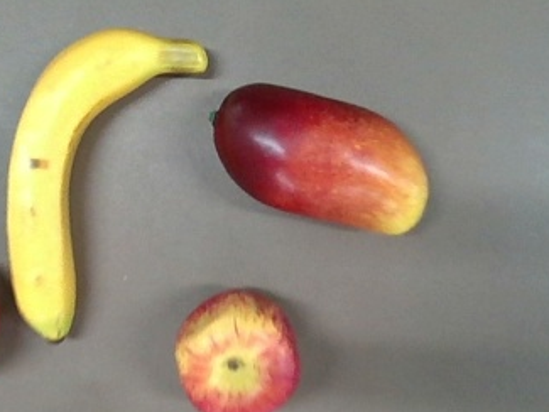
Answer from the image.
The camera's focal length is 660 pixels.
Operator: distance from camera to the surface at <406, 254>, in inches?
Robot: 15.6 in
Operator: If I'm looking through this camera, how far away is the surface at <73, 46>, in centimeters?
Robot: 36.2 cm
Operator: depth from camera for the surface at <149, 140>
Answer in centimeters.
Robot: 39.4 cm
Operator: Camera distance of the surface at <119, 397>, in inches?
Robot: 15.8 in
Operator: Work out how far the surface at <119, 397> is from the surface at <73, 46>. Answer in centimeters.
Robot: 21.3 cm
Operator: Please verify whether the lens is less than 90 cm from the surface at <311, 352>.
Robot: yes
